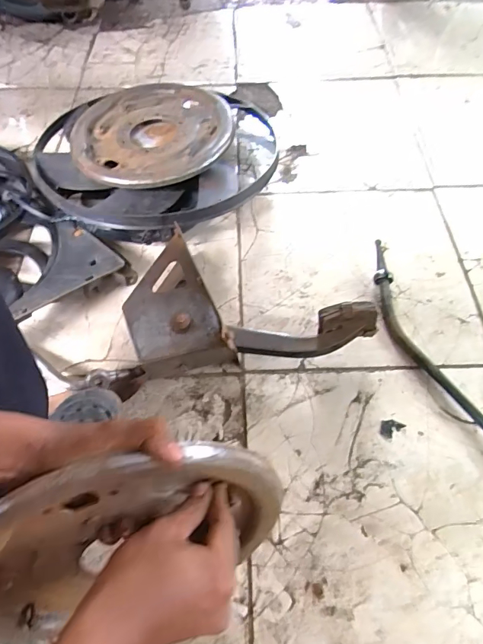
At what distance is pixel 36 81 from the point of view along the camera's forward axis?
41.75 inches

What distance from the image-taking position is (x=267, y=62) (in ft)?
3.439

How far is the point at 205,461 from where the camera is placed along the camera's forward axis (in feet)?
1.146

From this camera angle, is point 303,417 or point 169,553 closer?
point 169,553

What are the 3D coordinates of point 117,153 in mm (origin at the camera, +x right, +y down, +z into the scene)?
(-220, -300, 777)

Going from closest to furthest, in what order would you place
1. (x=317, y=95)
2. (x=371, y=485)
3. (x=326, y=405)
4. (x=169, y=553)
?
(x=169, y=553) → (x=371, y=485) → (x=326, y=405) → (x=317, y=95)

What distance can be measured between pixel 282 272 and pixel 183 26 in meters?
0.821

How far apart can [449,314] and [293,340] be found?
27.4cm

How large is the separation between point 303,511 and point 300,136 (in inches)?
28.92

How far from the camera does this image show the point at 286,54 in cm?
105.7

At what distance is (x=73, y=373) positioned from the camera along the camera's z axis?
677 millimetres

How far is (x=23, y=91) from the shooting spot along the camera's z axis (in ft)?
3.448

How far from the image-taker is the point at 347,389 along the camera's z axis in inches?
25.63

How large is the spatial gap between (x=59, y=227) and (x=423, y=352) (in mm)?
649

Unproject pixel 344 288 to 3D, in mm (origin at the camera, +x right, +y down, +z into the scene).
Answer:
(175, -56, 743)

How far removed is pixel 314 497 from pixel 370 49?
996 millimetres

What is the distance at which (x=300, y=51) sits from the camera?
41.73 inches

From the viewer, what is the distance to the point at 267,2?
1147 mm

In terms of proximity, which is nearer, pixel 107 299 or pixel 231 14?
pixel 107 299

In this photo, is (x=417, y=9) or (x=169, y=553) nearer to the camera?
(x=169, y=553)

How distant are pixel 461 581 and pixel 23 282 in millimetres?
785

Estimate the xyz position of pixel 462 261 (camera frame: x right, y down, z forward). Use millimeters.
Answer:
(376, -103, 742)

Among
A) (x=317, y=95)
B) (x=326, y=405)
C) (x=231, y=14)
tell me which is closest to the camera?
(x=326, y=405)
